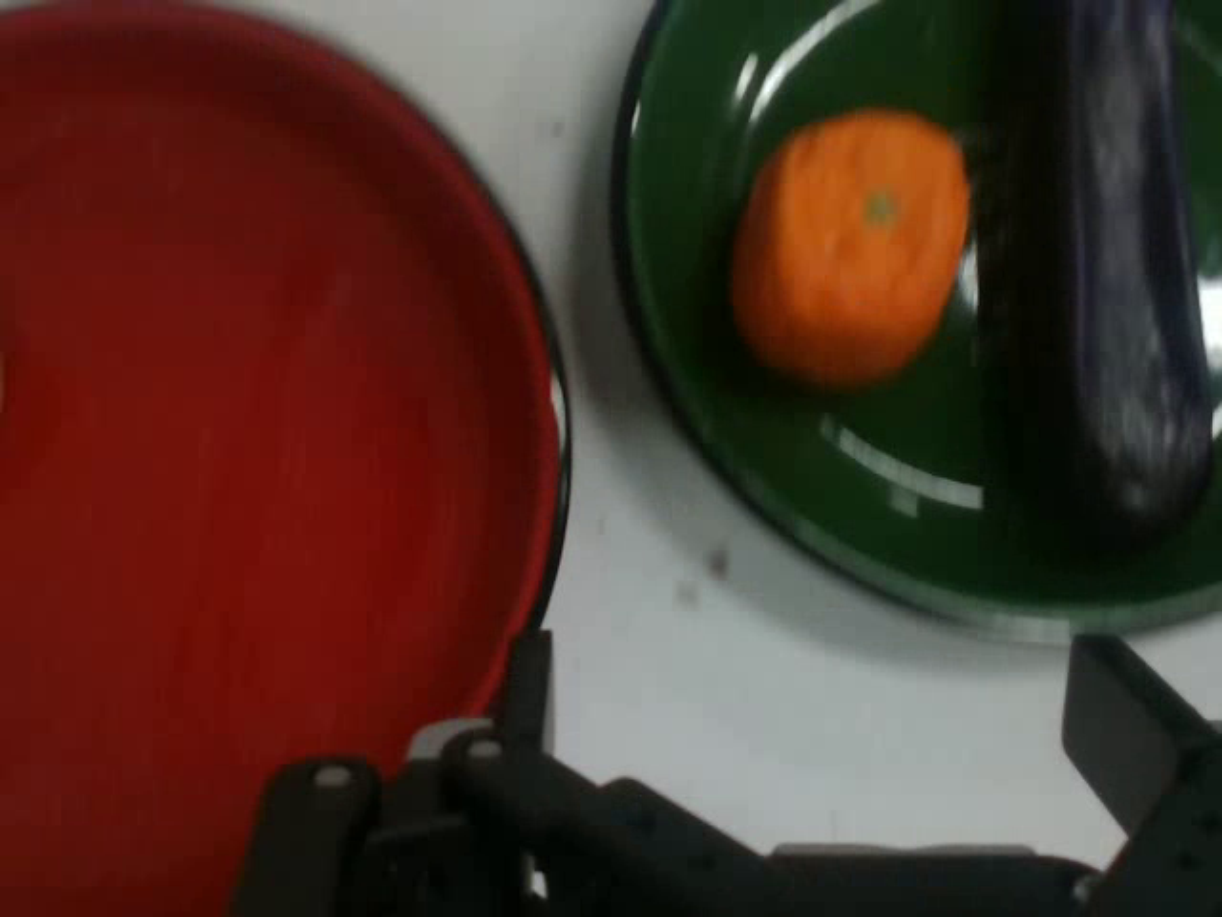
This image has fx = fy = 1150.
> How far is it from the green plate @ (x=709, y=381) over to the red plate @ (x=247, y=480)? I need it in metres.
0.128
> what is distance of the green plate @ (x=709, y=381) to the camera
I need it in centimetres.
30.6
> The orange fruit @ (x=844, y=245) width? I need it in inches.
2.1
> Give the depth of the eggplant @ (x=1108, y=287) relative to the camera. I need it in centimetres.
28.7
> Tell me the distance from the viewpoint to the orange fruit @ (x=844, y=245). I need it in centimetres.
27.6
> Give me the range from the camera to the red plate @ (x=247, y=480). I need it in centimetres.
31.6
